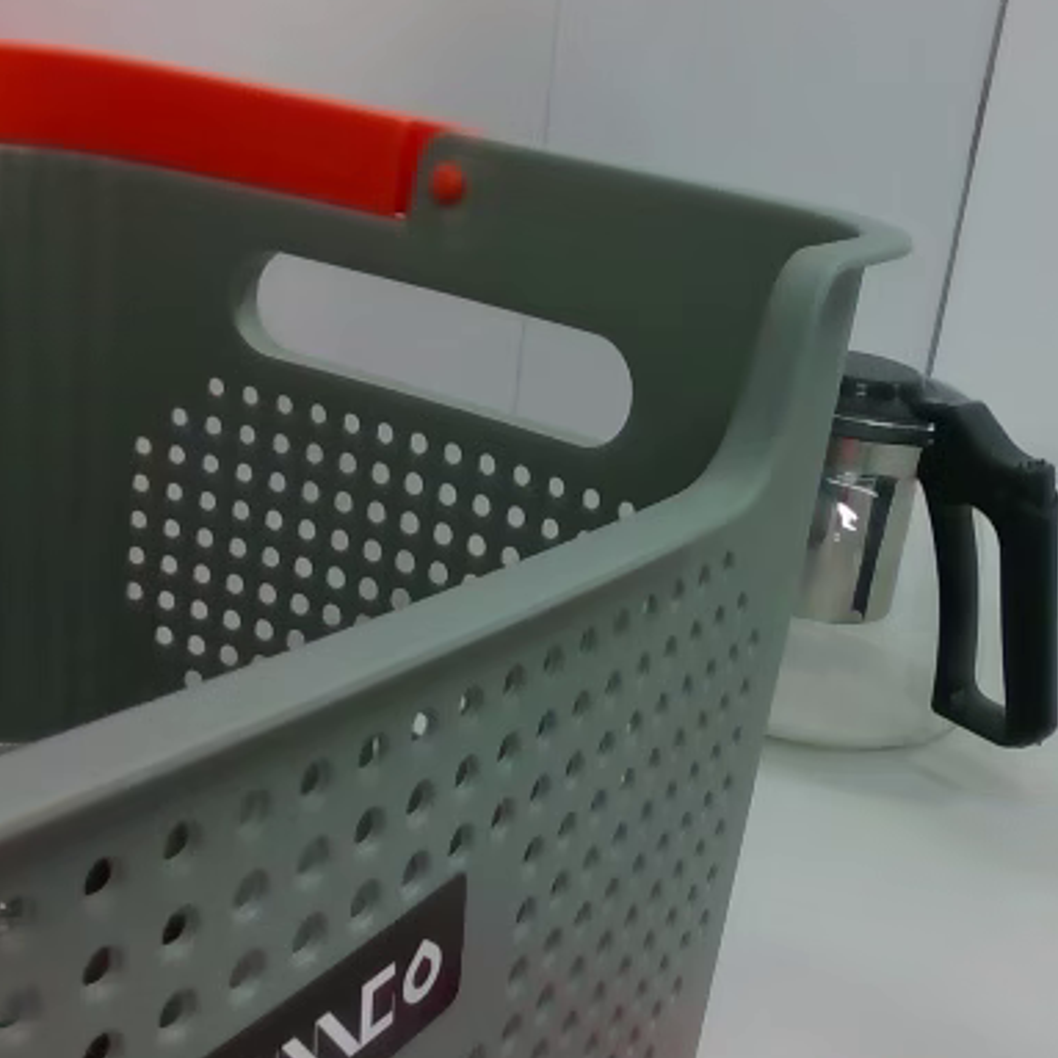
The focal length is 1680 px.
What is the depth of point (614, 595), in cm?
24.6
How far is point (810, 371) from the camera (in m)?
0.275
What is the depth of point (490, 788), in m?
0.229
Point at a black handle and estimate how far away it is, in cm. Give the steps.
Pixel: (973, 470)
Edge pixels: (985, 407), (1005, 743)
Span in the image = √((1005 - 985)² + (743 - 407)²) = 337 px
True span ≈ 10.7 cm
Distance from the camera = focal length × true span / span in the image = 1680 × 10.7 / 337 = 53.3 cm
